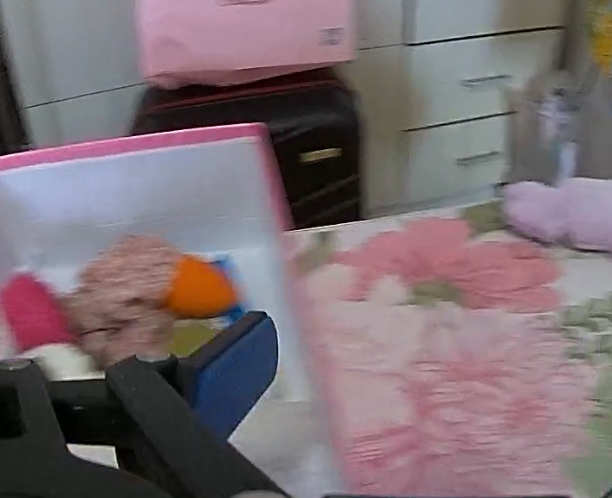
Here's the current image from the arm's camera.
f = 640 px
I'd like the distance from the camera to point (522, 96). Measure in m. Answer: 1.241 m.
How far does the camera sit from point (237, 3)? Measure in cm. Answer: 87.2 cm.
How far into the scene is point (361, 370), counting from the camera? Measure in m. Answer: 0.412 m.
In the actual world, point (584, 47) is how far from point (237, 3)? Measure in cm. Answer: 70.0 cm.
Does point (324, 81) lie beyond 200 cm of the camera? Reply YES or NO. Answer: NO.
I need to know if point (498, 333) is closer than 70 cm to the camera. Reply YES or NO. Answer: YES.
